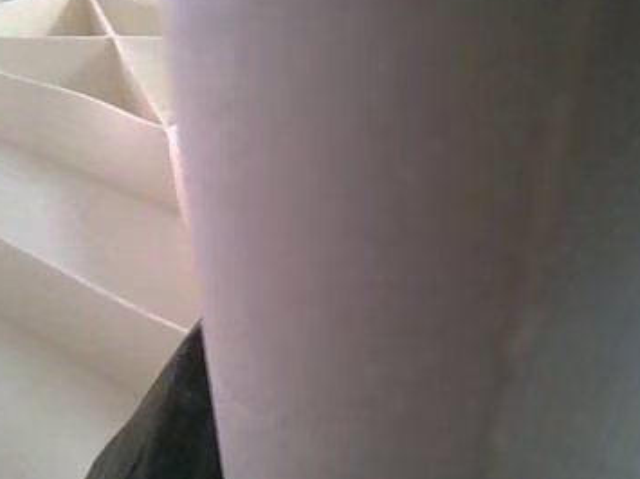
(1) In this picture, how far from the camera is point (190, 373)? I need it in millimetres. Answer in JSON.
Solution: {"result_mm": 70}
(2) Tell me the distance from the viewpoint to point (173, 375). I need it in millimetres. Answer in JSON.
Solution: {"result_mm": 70}
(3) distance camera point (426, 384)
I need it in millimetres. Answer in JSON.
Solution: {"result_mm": 51}
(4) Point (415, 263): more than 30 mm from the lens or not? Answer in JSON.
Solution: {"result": true}
